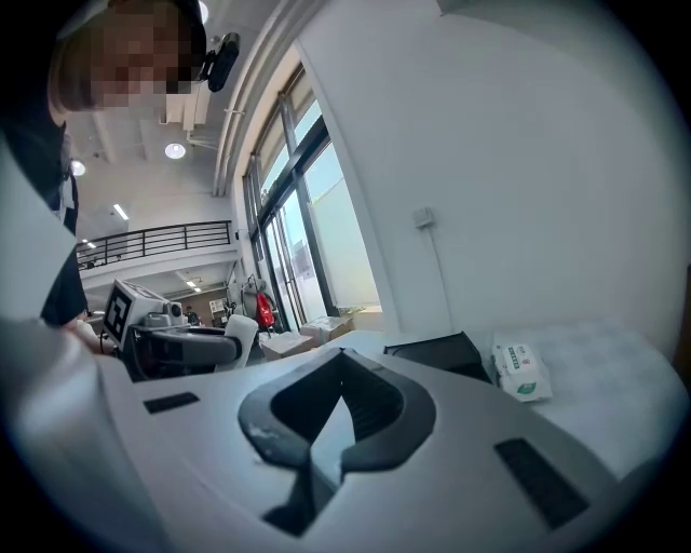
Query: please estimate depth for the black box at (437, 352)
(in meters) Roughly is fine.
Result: 0.4 m.
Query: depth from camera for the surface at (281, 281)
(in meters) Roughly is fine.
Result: 2.7 m.
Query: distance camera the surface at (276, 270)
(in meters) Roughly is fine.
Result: 2.8 m.
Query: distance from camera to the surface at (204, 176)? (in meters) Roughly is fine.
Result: 3.6 m.
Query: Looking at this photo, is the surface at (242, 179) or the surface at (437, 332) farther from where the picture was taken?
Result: The surface at (242, 179).
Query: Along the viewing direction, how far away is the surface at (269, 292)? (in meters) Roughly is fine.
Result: 3.0 m.
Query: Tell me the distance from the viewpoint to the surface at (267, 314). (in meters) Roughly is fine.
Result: 2.7 m.
